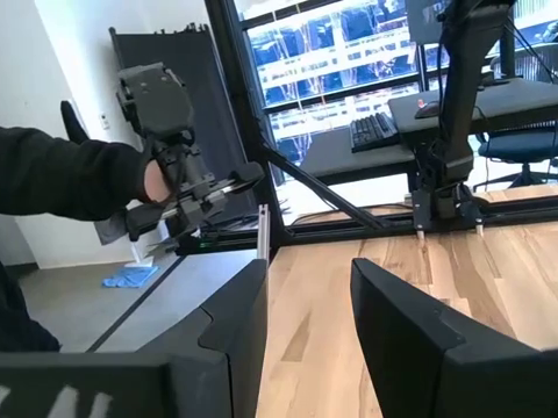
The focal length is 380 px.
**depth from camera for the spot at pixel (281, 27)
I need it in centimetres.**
It's about 396.8 centimetres away.

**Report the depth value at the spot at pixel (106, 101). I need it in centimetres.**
327.2 centimetres, roughly.

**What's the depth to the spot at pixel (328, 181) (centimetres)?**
Looks like 120.6 centimetres.

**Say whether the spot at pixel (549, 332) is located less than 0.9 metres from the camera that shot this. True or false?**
true

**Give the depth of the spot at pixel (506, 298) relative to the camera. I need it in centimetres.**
54.0 centimetres or so.

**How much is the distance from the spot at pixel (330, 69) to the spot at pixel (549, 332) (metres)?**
Best guess: 3.875 metres.

